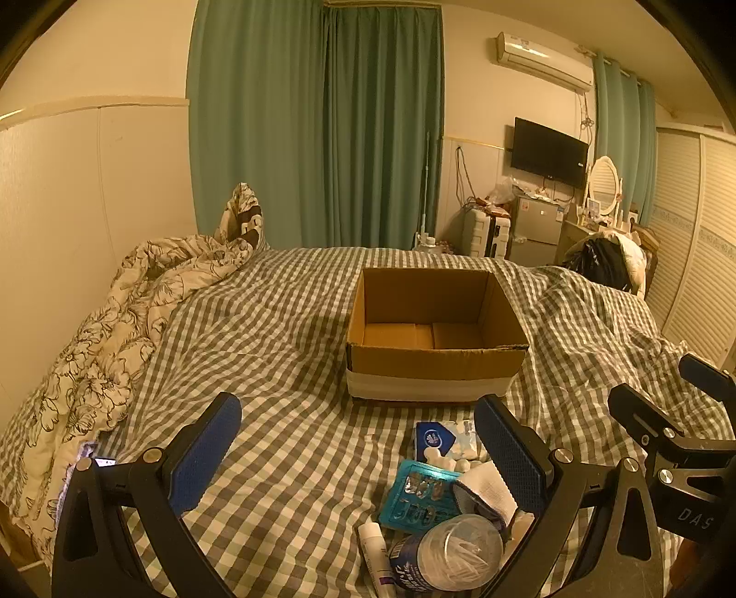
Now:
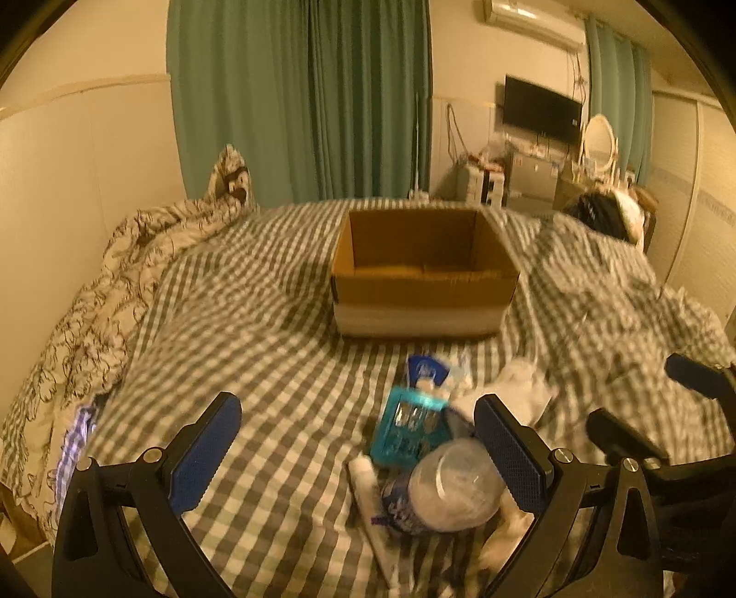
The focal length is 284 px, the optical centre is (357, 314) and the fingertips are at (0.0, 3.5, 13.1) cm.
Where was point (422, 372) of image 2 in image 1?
[430, 440]
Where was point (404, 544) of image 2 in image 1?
out of view
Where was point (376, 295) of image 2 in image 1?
[390, 365]
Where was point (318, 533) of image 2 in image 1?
[333, 593]
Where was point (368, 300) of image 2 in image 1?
[382, 369]
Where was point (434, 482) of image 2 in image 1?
[440, 548]
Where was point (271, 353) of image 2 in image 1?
[284, 416]
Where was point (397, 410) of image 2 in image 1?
[407, 479]
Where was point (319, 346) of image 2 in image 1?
[330, 408]
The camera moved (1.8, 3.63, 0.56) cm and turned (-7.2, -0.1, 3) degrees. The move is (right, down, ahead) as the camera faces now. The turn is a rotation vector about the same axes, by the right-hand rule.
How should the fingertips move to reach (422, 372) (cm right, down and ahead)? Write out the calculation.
Same point in image 1: (430, 440)
Lens distortion: too large to triangulate
Depth ≈ 30.3 cm
Right of the camera ≈ 7.2 cm
Down from the camera ≈ 6.3 cm
From the fingertips = (right, down, depth) - fingertips = (7.2, 6.3, 30.3) - (0.0, 3.5, 13.1) = (7.2, 2.8, 17.2) cm
Between the fingers? no
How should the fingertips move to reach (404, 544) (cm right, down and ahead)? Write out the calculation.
Same point in image 1: out of view, so can't triangulate
Depth ≈ 16.3 cm
Right of the camera ≈ 3.6 cm
Down from the camera ≈ 17.7 cm
From the fingertips = (right, down, depth) - fingertips = (3.6, 17.7, 16.3) - (0.0, 3.5, 13.1) = (3.6, 14.2, 3.2) cm
Between the fingers? no
